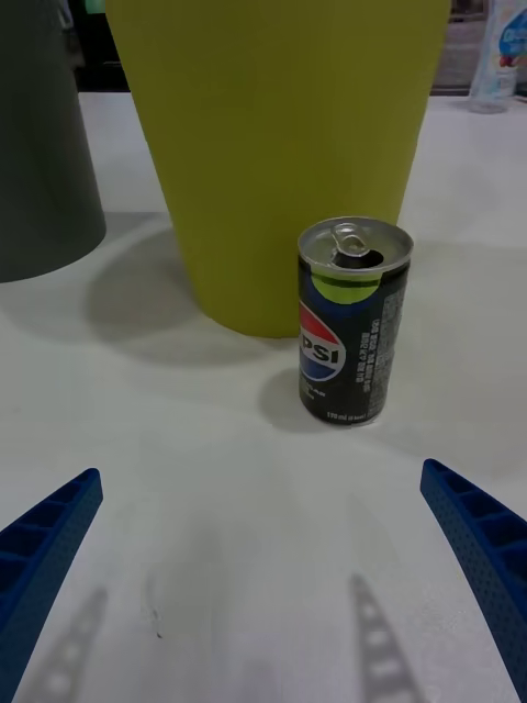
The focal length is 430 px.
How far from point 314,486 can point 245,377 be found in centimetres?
9.0

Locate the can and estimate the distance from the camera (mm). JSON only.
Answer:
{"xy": [352, 323], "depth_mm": 195}

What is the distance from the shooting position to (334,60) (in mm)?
186

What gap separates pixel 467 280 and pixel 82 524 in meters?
0.329

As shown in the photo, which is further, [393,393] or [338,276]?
[393,393]

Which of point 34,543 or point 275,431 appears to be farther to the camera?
point 275,431

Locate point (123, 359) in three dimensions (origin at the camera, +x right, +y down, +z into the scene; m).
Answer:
(-0.096, 0.004, 0.307)

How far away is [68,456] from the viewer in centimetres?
24.5

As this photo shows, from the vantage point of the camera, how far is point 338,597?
0.179m

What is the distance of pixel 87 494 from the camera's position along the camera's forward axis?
0.414ft

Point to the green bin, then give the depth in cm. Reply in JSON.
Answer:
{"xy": [273, 142], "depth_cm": 21.1}

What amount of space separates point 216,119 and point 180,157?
36 mm

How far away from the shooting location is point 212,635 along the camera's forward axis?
170mm

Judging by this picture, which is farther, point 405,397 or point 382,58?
point 405,397

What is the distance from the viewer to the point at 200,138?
0.220 meters

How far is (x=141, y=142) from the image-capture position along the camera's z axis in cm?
71.2

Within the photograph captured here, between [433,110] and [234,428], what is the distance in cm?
73.1

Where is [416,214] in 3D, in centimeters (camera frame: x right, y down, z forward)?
(16.0, -14.2, 43.6)

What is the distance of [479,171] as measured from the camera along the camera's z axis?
0.509 m
